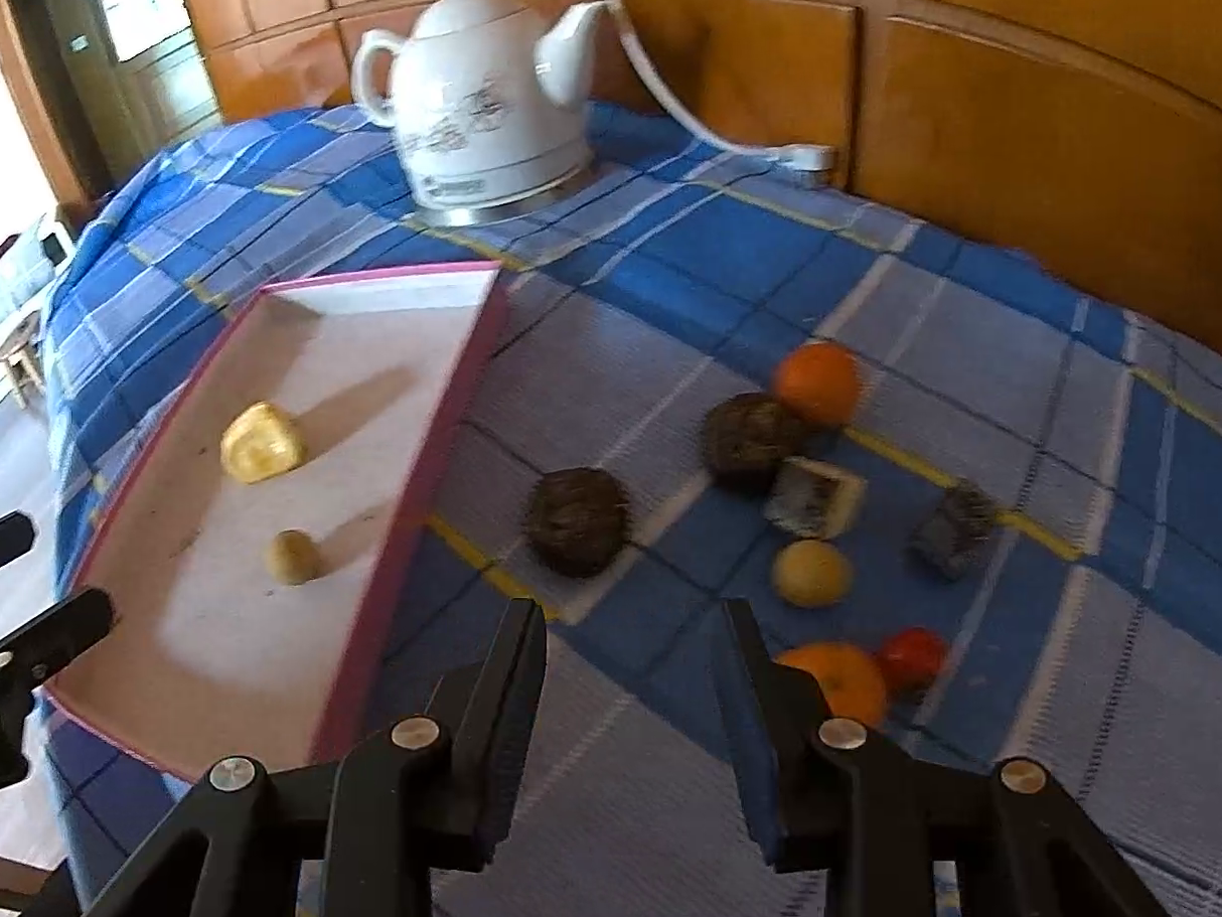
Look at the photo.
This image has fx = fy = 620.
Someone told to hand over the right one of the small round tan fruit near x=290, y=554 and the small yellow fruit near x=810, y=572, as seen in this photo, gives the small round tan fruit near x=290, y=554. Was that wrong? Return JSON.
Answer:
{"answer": "yes"}
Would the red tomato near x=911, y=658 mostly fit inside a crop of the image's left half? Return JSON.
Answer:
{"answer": "no"}
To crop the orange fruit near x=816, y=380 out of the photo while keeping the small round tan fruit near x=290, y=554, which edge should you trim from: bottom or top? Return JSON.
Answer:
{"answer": "top"}
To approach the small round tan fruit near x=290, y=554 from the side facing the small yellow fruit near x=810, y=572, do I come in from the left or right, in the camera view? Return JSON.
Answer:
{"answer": "right"}
